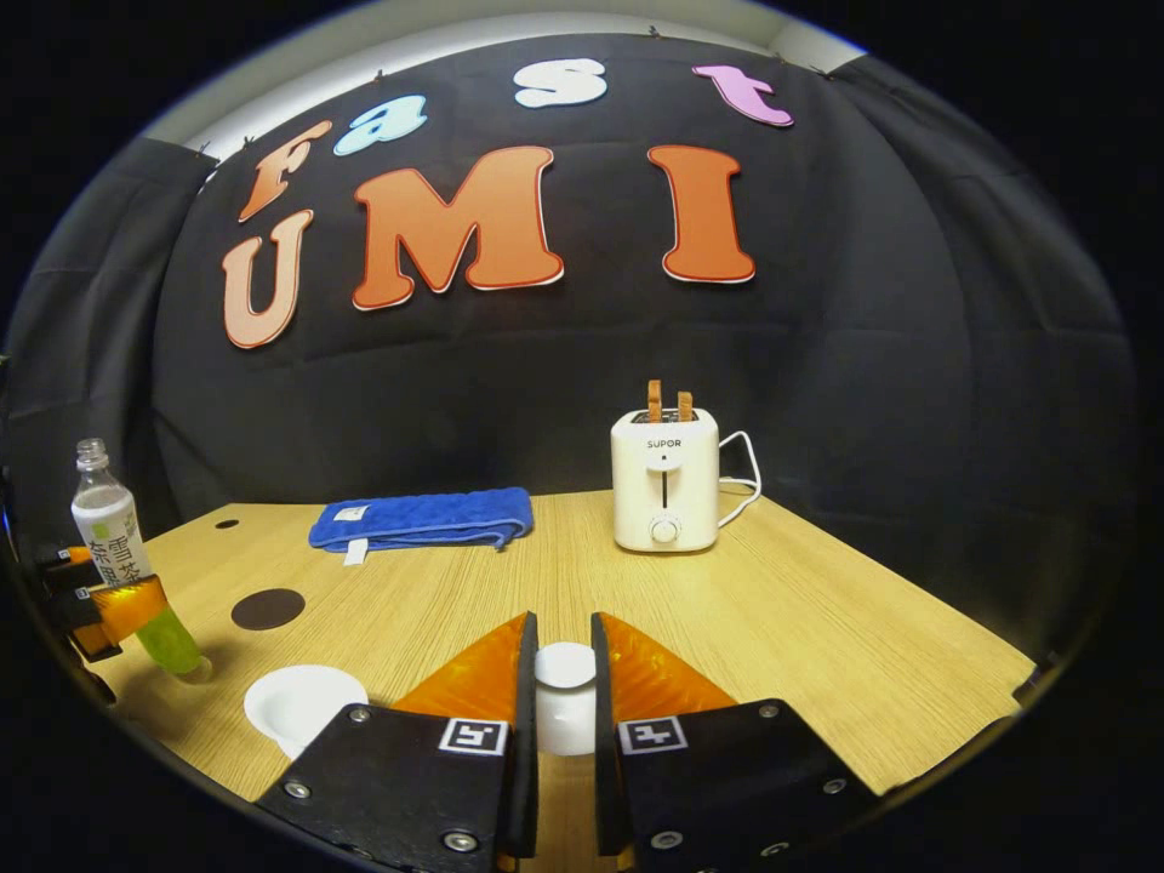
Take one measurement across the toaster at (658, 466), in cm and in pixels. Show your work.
Actual size ≈ 12.8 cm
Opposite edges: (612, 468), (721, 465)
Size in the image = √((721 − 612)² + (468 − 465)²) = 109 px
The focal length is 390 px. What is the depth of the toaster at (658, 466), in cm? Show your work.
Depth = focal length × actual size ÷ size in the image = 390 × 12.8 ÷ 109 = 45.8 cm
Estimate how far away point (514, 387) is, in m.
0.658
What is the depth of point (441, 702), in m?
0.085
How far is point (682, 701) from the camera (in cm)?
8.4
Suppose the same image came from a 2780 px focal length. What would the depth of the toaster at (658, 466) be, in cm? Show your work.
Depth = focal length × actual size ÷ size in the image = 2780 × 12.8 ÷ 109 = 326.5 cm
